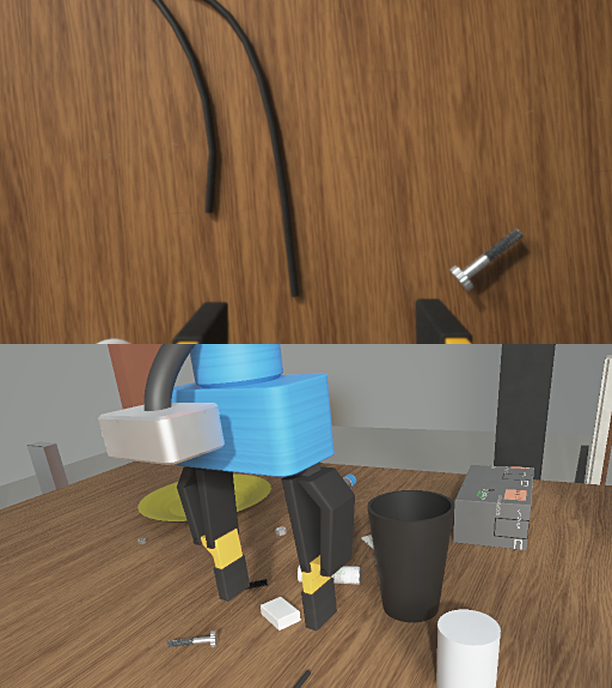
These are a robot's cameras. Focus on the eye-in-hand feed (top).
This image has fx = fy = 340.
The bolt — how much sideways and how much up or down to line up? Tell me briefly.
Just 9.0 centimeters to the right and 1.5 centimeters up.
What's the remaining forward stroke to the bolt? Tell me briefly.
About 5.3 centimeters, forward only.
